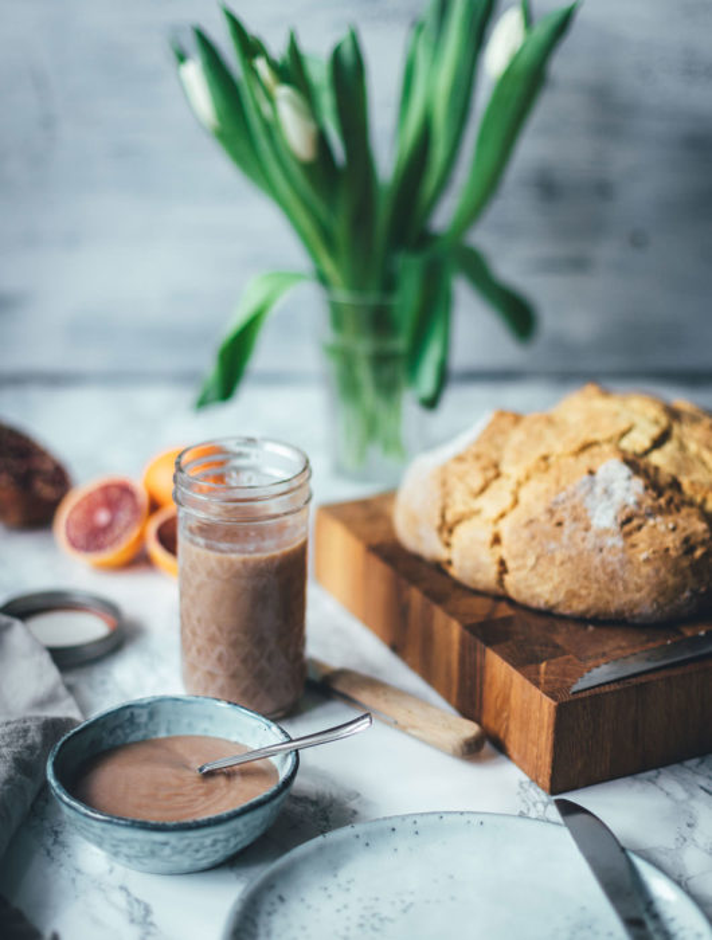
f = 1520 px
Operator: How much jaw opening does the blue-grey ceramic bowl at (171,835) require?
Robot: Around 0.104 metres across.
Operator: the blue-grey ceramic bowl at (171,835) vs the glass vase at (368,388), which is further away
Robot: The glass vase lies farther out.
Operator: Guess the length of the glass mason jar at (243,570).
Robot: It's 0.135 metres long.
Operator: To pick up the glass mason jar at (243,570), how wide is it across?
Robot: Maybe 0.064 metres.
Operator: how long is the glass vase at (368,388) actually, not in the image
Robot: I'd say 0.133 metres.
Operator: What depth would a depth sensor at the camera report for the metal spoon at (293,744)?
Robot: That's 0.679 metres.
